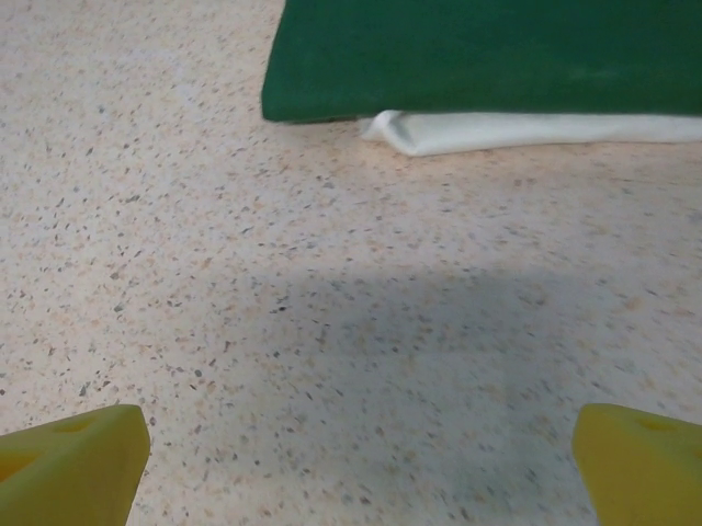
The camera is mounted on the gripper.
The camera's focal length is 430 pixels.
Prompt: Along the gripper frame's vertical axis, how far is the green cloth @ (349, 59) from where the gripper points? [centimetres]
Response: 7 up

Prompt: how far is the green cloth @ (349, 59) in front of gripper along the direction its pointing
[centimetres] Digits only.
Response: 17

